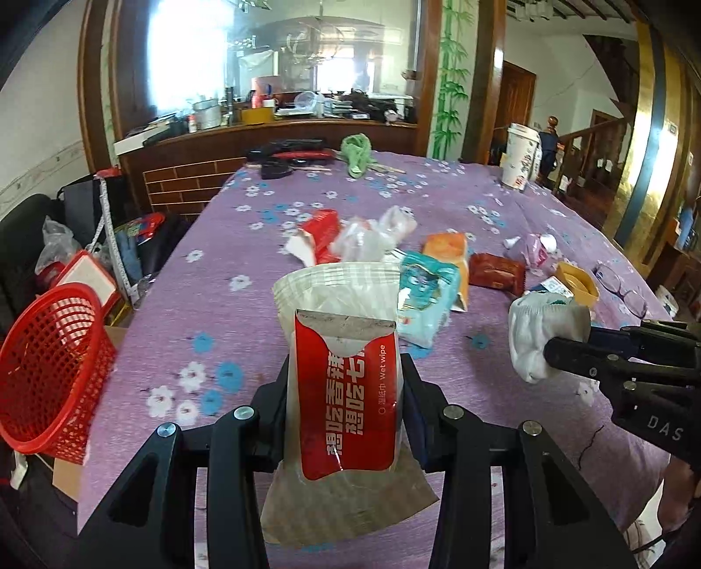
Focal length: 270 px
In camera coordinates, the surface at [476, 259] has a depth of 284 mm.
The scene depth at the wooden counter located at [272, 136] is 738 mm.
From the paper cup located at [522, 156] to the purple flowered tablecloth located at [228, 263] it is 711 mm.
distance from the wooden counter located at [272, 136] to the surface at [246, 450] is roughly 893 mm
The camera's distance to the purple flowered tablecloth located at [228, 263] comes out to 287 mm.
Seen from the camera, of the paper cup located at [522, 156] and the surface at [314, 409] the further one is the paper cup located at [522, 156].
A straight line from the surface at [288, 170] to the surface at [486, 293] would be 451 mm long.
